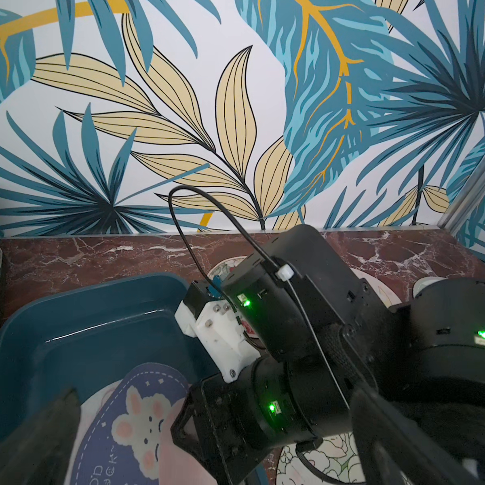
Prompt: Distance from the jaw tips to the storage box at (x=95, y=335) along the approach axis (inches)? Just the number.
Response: 9.7

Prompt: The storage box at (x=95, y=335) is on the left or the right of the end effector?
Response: left

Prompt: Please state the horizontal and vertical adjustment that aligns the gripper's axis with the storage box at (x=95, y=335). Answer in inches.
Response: left: 7.1 / down: 8.6

